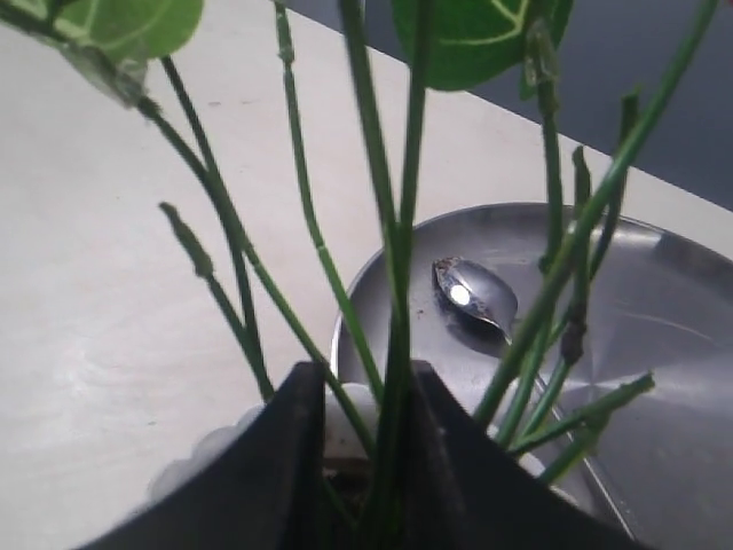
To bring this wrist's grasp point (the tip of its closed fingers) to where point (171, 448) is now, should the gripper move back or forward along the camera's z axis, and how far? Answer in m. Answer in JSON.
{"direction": "forward", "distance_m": 0.122}

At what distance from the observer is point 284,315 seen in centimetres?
30.2

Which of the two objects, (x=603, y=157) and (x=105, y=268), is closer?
(x=105, y=268)

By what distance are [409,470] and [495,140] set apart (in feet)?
1.262

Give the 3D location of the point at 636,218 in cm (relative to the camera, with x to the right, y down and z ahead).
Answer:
(18.3, -2.3, 38.5)

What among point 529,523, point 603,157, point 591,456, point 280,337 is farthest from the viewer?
point 603,157

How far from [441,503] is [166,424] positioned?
20.9 cm

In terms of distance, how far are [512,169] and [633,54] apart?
0.270 meters

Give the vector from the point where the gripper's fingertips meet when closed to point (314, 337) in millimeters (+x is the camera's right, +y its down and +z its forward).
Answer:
(-26, 12, 172)

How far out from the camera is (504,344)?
0.947ft

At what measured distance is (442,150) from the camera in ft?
1.423

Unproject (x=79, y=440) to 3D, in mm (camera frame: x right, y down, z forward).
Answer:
(-122, 80, 243)

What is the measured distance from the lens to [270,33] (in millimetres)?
576

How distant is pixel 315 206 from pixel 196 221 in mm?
76

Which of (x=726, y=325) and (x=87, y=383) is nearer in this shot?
(x=87, y=383)

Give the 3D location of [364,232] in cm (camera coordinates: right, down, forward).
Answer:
(0.0, -1.3, 35.8)

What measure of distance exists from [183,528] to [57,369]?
0.243 meters

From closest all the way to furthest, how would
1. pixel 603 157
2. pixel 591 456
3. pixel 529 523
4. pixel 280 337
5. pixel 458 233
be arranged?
1. pixel 529 523
2. pixel 591 456
3. pixel 280 337
4. pixel 458 233
5. pixel 603 157

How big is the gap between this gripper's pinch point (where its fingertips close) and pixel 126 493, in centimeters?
15.7

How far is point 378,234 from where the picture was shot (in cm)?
35.7

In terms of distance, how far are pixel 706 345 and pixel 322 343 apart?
0.658ft

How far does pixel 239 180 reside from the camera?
0.391m

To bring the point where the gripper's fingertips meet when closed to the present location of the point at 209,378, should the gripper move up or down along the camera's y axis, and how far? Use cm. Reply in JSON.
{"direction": "down", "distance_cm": 2.8}

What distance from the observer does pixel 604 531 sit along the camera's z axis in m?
0.063

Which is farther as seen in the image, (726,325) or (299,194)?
(299,194)

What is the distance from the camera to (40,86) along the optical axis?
47.0 centimetres

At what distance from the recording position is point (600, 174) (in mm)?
432
